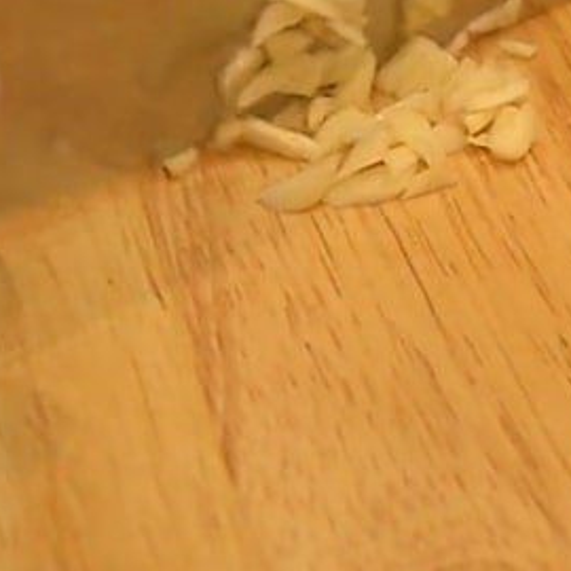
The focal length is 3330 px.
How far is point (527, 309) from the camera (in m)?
0.58
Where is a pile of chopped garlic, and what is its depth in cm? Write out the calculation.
Pixel: (373, 98)
Edges: (166, 161), (533, 47)
Span in the image = sqrt((533 - 166)^2 + (161 - 47)^2) = 384 px
Actual span ≈ 6.9 cm
Distance = focal length * actual span / span in the image = 3330 * 6.9 / 384 = 59.8 cm
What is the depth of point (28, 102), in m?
0.57
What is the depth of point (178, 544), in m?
0.55
